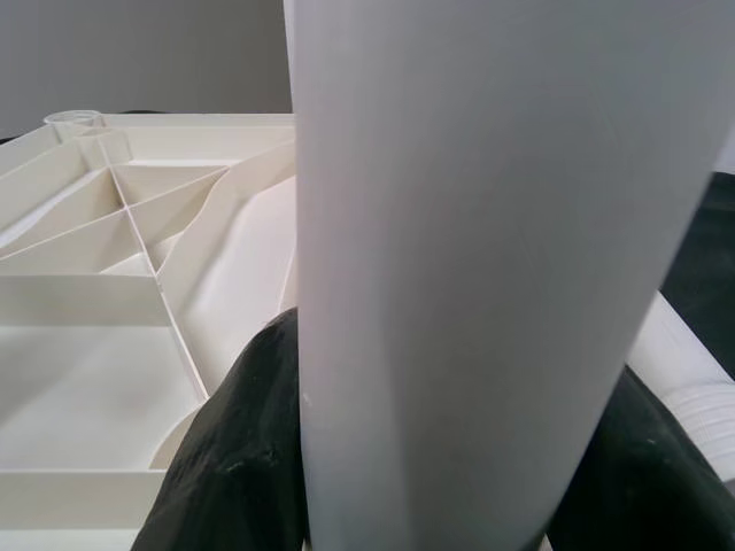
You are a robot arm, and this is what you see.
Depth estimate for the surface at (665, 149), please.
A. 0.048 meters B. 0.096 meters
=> A
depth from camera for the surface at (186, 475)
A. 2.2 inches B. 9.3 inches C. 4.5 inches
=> A
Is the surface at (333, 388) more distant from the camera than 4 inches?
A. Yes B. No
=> B
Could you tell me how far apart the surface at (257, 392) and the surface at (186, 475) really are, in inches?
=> 0.5 inches
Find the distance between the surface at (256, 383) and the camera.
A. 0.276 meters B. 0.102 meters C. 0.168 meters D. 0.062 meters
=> D
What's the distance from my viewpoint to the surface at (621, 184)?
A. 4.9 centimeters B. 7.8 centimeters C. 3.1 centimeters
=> A
